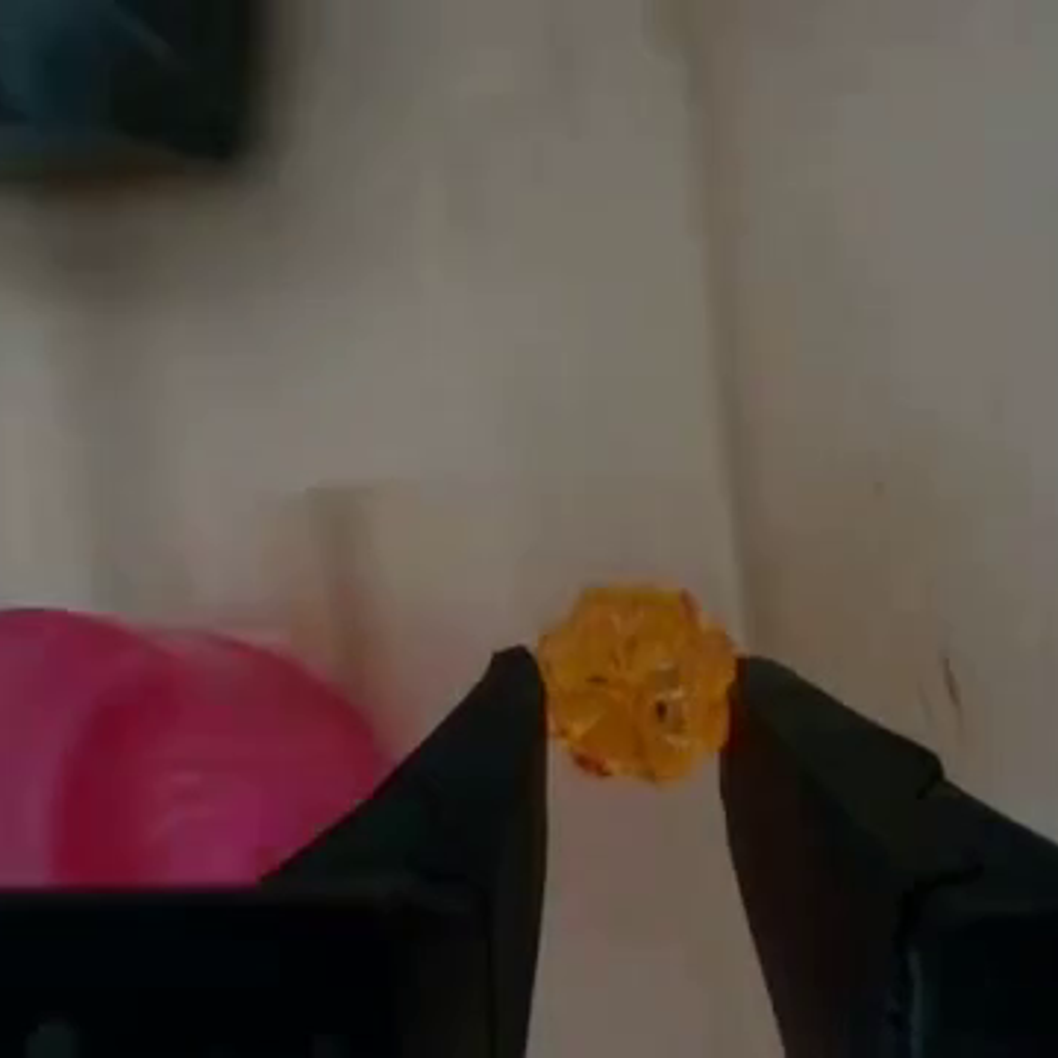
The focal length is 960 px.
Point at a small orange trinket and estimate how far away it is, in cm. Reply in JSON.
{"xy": [639, 683], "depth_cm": 10.3}
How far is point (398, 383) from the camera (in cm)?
18.5
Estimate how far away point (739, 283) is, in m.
0.17
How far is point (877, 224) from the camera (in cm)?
15.8
